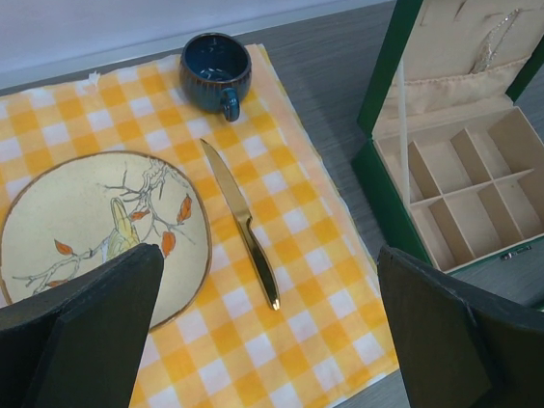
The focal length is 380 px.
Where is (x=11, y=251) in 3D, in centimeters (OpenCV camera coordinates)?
(-24.3, 4.4, 35.1)

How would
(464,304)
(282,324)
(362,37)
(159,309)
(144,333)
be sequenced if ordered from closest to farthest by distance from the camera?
(464,304) → (144,333) → (159,309) → (282,324) → (362,37)

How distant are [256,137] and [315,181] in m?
0.091

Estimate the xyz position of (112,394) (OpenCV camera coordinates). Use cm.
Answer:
(-4.5, 5.3, 10.5)

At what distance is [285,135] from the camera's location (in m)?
0.476

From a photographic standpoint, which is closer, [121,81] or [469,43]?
[469,43]

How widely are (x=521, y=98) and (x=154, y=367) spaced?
0.636 metres

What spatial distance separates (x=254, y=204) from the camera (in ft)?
1.420

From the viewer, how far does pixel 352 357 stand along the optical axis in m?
0.384

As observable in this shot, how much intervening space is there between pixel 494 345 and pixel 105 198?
1.294 ft

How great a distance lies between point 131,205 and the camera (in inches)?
15.77

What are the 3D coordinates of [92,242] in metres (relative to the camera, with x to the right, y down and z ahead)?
(-0.180, 0.039, 0.379)

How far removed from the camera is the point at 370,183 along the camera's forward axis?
449 mm

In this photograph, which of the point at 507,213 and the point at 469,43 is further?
the point at 507,213

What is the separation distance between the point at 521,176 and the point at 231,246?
399 mm

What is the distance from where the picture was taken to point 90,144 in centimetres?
42.7

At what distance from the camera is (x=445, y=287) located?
95 mm

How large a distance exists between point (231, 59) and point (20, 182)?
10.72 inches

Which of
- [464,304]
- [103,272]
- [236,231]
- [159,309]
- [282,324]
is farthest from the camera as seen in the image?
[236,231]

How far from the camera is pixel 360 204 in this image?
462 mm

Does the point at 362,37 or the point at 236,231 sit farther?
the point at 362,37

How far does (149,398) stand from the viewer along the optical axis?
34.1 centimetres

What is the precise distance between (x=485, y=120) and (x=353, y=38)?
22.5 centimetres
